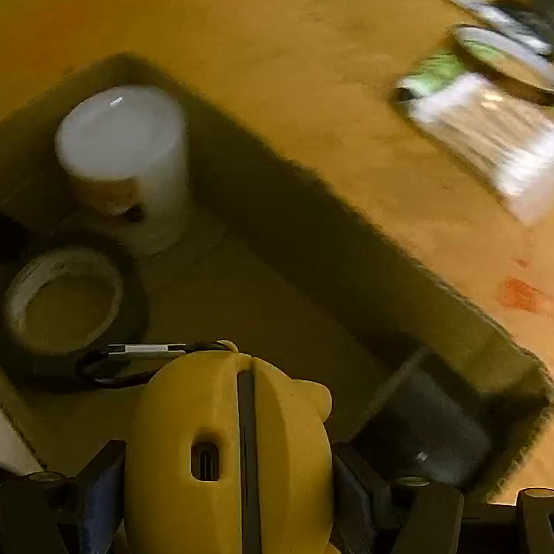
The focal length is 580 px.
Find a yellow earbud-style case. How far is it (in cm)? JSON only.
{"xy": [229, 489], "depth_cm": 10.0}
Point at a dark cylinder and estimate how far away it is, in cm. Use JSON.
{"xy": [431, 427], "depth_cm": 17.6}
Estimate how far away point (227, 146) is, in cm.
22.7
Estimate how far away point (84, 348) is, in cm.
23.0
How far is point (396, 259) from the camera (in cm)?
19.2
